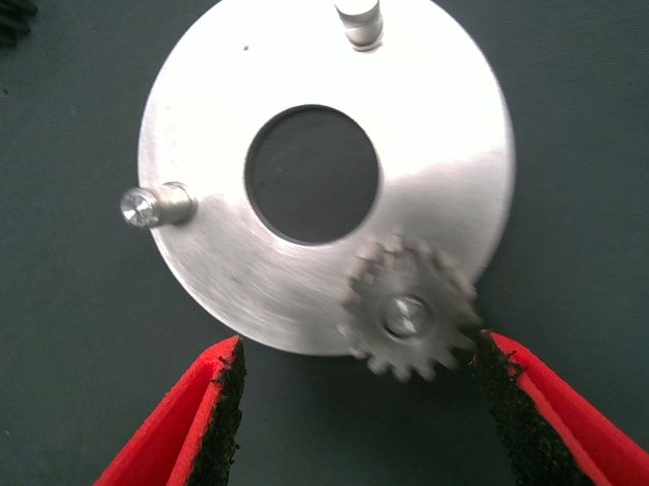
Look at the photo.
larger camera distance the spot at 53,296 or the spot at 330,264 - the spot at 53,296
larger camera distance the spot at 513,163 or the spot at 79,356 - the spot at 79,356
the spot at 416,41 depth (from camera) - 0.128 m
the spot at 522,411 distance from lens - 0.075 m
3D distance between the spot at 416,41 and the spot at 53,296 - 0.182 m
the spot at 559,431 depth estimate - 0.064 m
